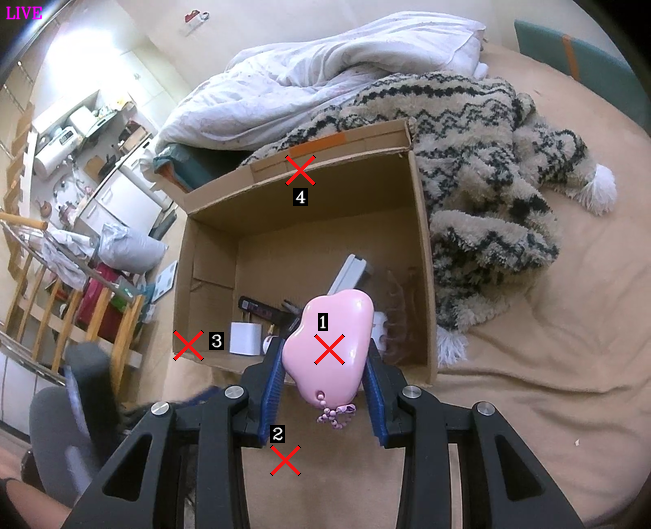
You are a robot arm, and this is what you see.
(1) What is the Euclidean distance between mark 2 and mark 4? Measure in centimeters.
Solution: 30.6
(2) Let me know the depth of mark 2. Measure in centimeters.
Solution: 22.7
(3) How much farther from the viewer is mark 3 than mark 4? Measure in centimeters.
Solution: 6.0
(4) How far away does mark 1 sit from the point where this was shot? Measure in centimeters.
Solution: 10.3
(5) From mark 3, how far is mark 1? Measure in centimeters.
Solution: 25.5
